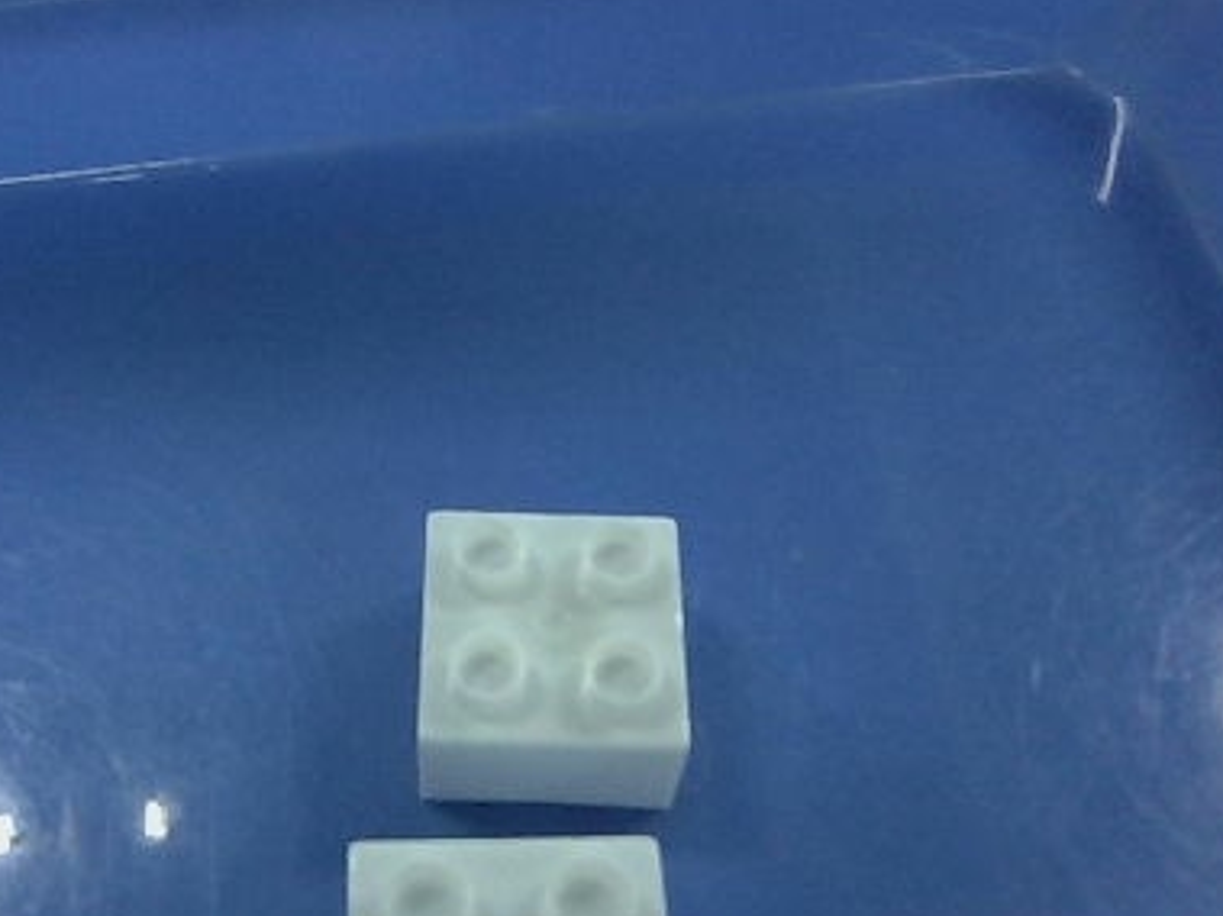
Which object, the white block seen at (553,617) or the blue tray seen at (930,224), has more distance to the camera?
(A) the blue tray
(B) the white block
A

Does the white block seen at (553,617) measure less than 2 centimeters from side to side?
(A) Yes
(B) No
B

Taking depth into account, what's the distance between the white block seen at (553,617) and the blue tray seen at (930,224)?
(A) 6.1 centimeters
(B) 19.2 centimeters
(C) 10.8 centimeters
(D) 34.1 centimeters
C

